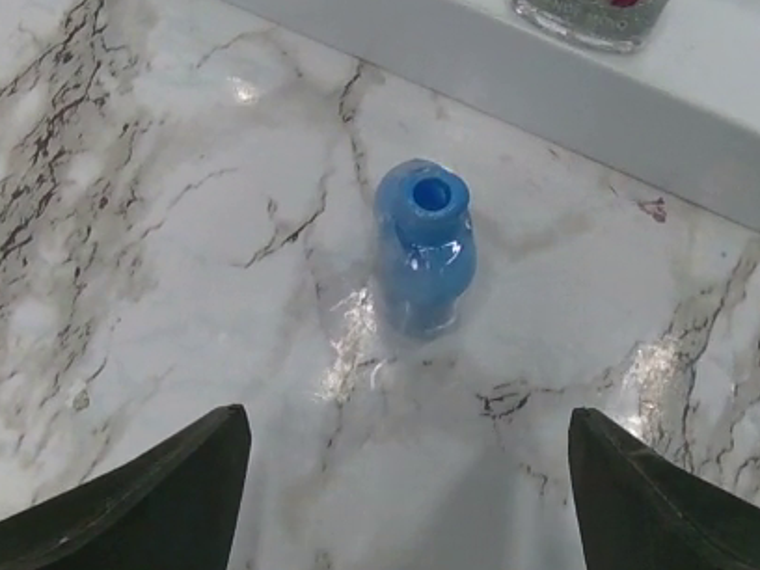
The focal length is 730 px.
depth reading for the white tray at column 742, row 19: 21.6 cm
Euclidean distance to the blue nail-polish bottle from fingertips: 4.6 cm
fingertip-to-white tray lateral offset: right by 9.7 cm
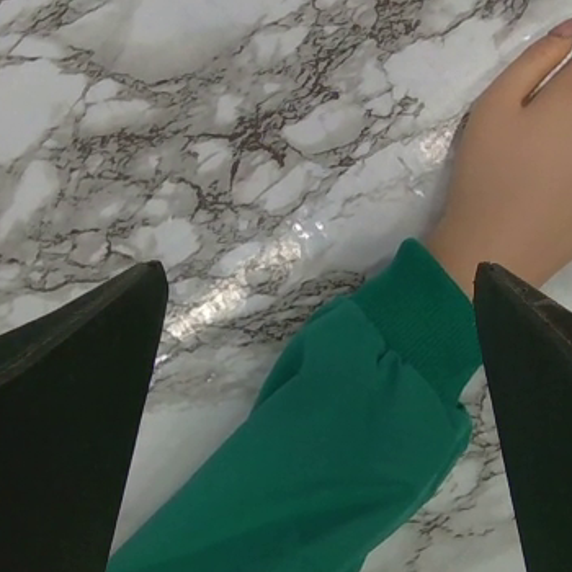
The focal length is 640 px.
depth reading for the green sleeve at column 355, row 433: 22.3 cm
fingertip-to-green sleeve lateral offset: right by 1.1 cm
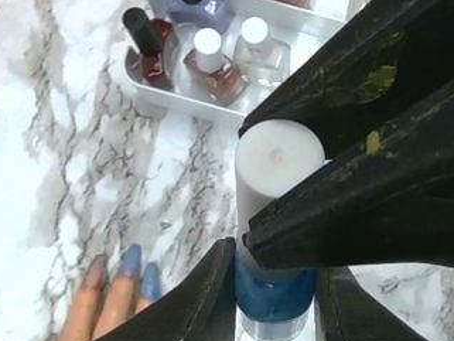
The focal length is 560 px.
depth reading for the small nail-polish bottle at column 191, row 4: 35.5 cm
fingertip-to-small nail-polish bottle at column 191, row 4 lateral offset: left by 6.3 cm
